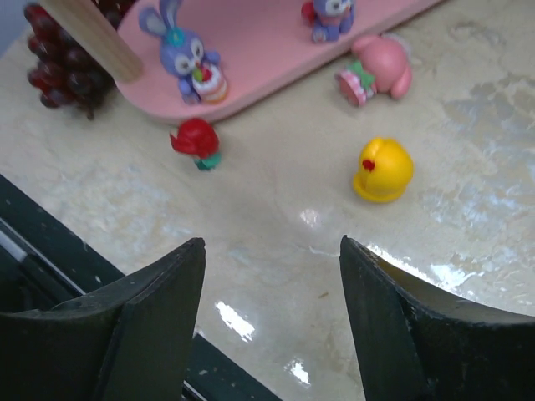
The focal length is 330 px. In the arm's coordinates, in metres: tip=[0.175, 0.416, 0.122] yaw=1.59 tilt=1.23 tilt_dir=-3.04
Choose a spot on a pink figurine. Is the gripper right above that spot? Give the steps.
Pink figurine: at (379, 70)
Spot straight below the gripper: (303, 278)
Offset right in the image ~ 0.070 m
Offset up in the image ~ 0.156 m
Image right, in the arm's axes = (cos(yaw), sin(yaw)) = (cos(1.59), sin(1.59)) = (-0.019, 1.000)
Image up, in the arm's axes = (-sin(yaw), cos(yaw)) = (-1.000, -0.019)
Move = offset right * image right + offset up * image up = 0.070 * (-0.019, 1.000) + 0.156 * (-1.000, -0.019) = (-0.157, 0.067) m
Target = tip + move = (0.175, 0.416) + (-0.157, 0.067) = (0.018, 0.483) m
Distance to move = sqrt((-0.157)**2 + 0.067**2) = 0.171 m
Lined up (within 0.02 m)? 0.171 >= 0.02, so no
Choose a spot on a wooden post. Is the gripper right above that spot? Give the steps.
Wooden post: at (80, 17)
Spot straight below the gripper: (303, 278)
Offset right in the image ~ -0.146 m
Offset up in the image ~ 0.178 m
Image right, in the arm's axes = (cos(yaw), sin(yaw)) = (cos(1.59), sin(1.59)) = (-0.019, 1.000)
Image up, in the arm's axes = (-sin(yaw), cos(yaw)) = (-1.000, -0.019)
Move = offset right * image right + offset up * image up = -0.146 * (-0.019, 1.000) + 0.178 * (-1.000, -0.019) = (-0.175, -0.149) m
Target = tip + move = (0.175, 0.416) + (-0.175, -0.149) = (0.000, 0.267) m
Distance to move = sqrt((-0.175)**2 + (-0.149)**2) = 0.230 m
Lined up (within 0.02 m)? 0.230 >= 0.02, so no
